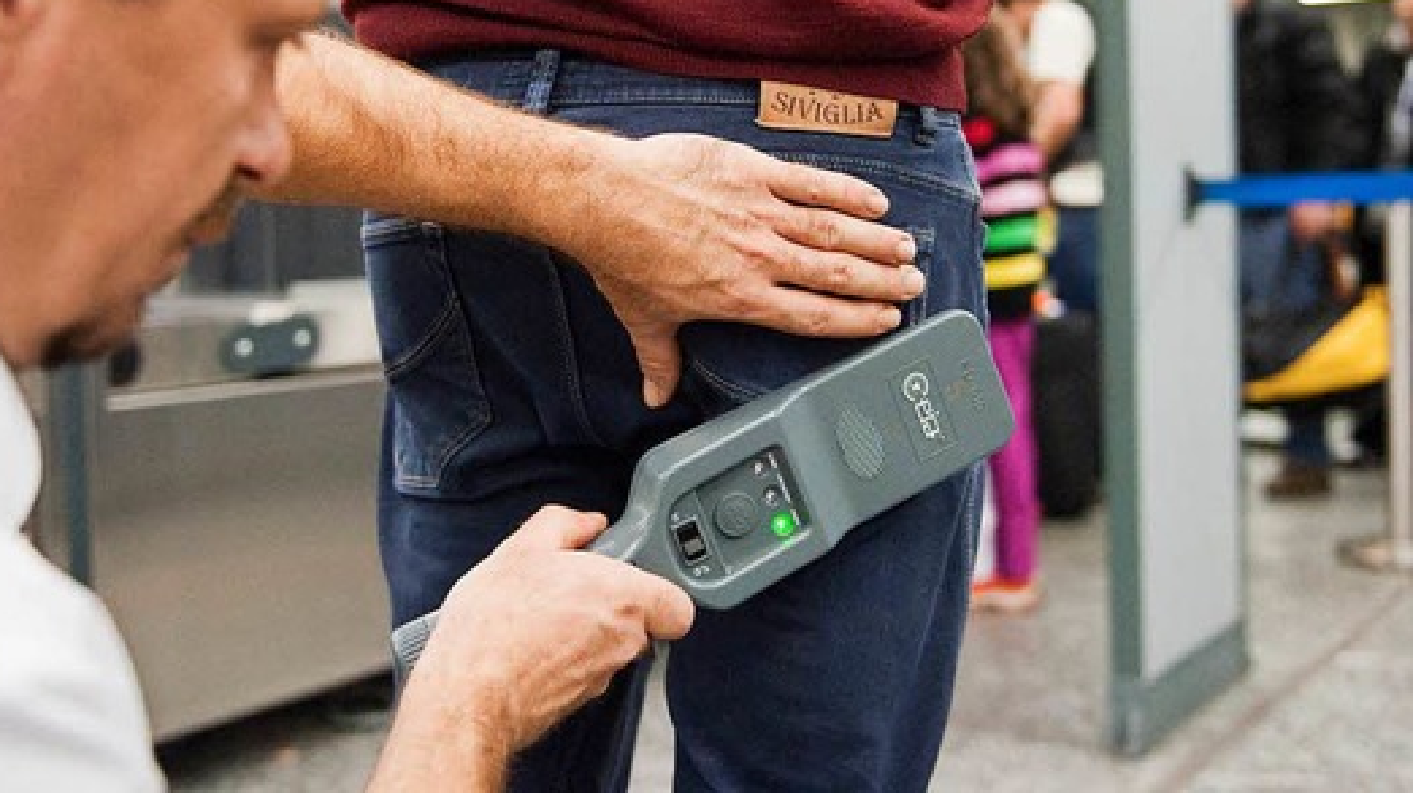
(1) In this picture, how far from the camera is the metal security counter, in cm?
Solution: 460 cm
